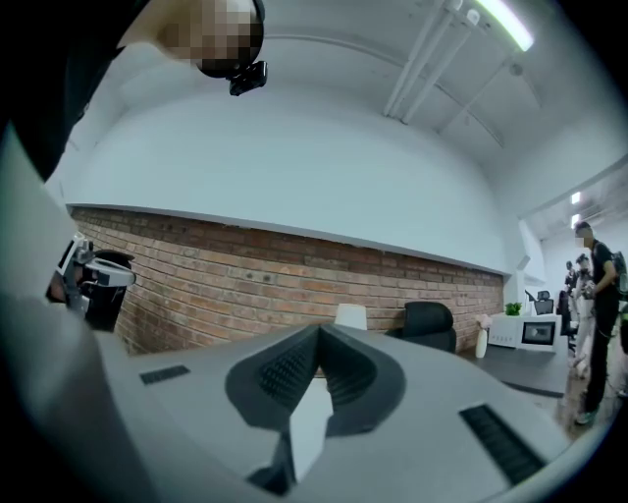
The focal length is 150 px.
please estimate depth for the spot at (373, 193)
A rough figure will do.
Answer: Approximately 75 cm.
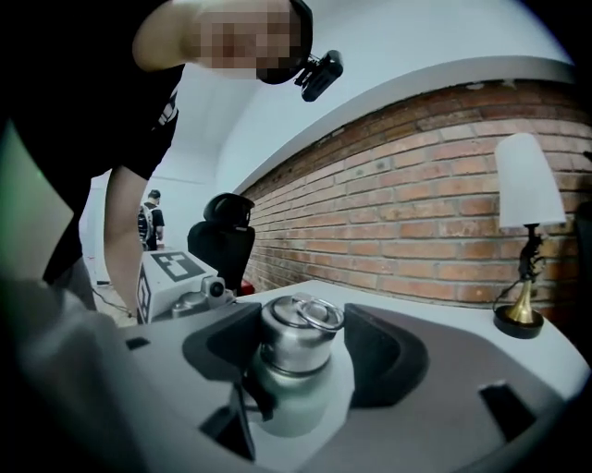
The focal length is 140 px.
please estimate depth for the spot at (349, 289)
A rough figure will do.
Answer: Approximately 51 cm.
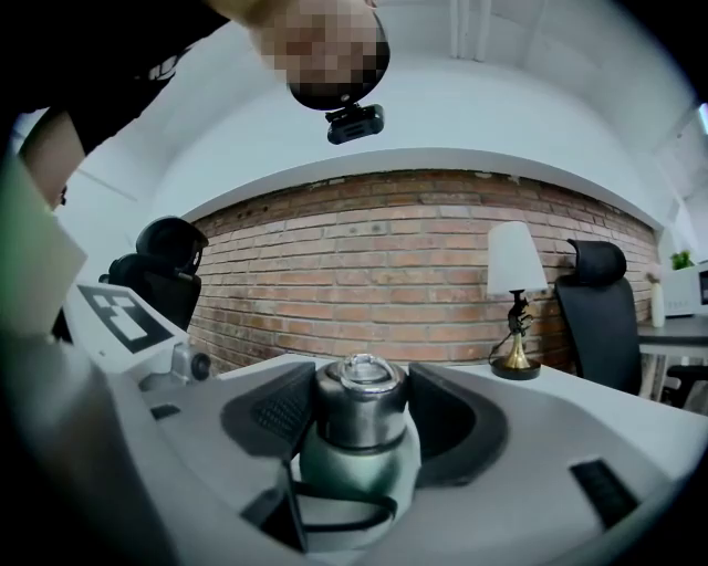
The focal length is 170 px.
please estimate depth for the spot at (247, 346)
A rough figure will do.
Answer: Approximately 62 cm.
